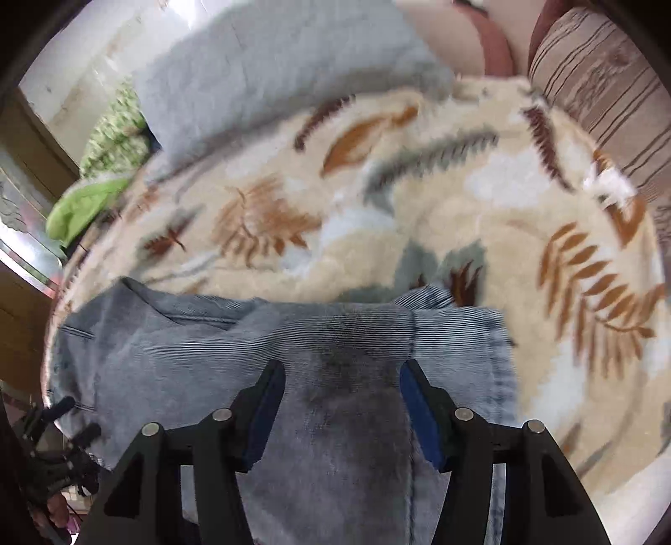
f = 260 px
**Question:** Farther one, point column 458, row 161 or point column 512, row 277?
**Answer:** Point column 458, row 161.

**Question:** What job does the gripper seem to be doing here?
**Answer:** It seems to be handling or folding a grey denim garment on a bed.

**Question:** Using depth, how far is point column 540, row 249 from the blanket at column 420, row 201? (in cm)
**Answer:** 12cm.

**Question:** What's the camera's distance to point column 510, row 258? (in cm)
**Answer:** 17cm.

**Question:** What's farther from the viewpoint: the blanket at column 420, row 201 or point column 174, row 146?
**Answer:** Point column 174, row 146.

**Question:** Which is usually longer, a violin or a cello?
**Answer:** A cello is usually longer than a violin.

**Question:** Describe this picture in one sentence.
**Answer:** A gripper with two dark jaws is held over a grey denim garment lying on a bed with a cream leaf-patterned blanket, with pillows and cushions behind it.

